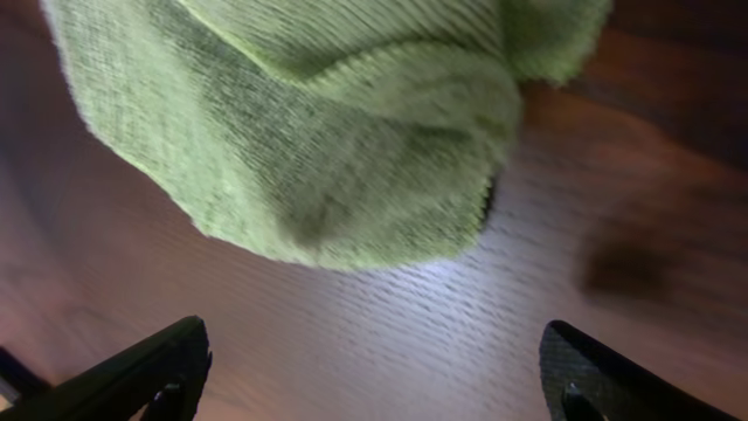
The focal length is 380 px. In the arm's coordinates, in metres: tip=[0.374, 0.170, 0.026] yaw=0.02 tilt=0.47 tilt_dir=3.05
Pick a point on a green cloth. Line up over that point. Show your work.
Green cloth: at (316, 116)
Going straight down, the gripper lands at: (423, 275)
Offset right in the picture ≈ -0.028 m
Offset up in the picture ≈ 0.053 m
Picture right, in the arm's axes = (cos(yaw), sin(yaw)) = (cos(0.02), sin(0.02)) = (1.000, 0.020)
Picture up, in the arm's axes = (-sin(yaw), cos(yaw)) = (-0.020, 1.000)
Move = offset right · picture right + offset up · picture up = -0.028 · (1.000, 0.020) + 0.053 · (-0.020, 1.000) = (-0.029, 0.052) m
New position = tip + move = (0.374, 0.170) + (-0.029, 0.052) = (0.345, 0.222) m
Length of the move = √((-0.029)² + 0.052²) = 0.060 m
Lined up before moving (within 0.02 m)? 0.060 ≥ 0.02, so no
